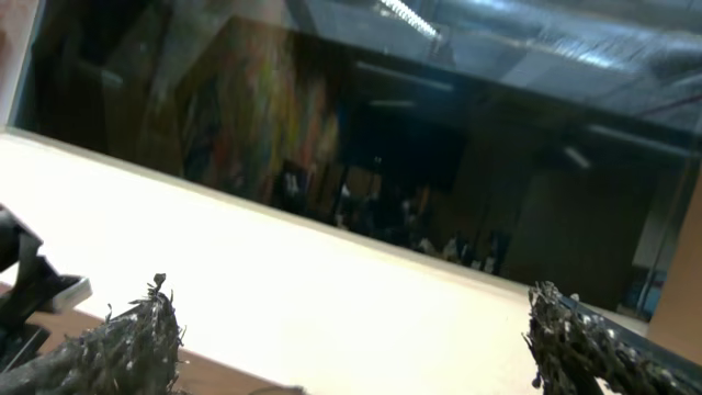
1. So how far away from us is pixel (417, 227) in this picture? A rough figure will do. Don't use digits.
eighty-two centimetres
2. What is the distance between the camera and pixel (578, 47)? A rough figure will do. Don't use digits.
seventy-eight centimetres
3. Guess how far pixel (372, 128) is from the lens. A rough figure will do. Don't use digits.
eighty-four centimetres
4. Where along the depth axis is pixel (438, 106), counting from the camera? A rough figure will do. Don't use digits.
eighty-two centimetres
